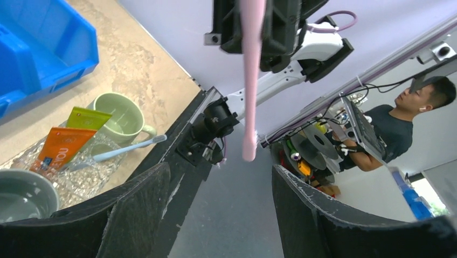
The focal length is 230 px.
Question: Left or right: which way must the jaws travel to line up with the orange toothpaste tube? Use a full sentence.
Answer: The lateral correction needed for the orange toothpaste tube is to the left.

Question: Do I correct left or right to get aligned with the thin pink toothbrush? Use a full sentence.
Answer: To line up with the thin pink toothbrush, the gripper must shift right.

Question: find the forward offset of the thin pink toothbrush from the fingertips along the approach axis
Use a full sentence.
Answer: In the pointing direction, the distance still to close between the jaws and the thin pink toothbrush is 1.5 in.

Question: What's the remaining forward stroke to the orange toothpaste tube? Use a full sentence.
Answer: The approach depth from the fingertips to the orange toothpaste tube is about 3.7 in.

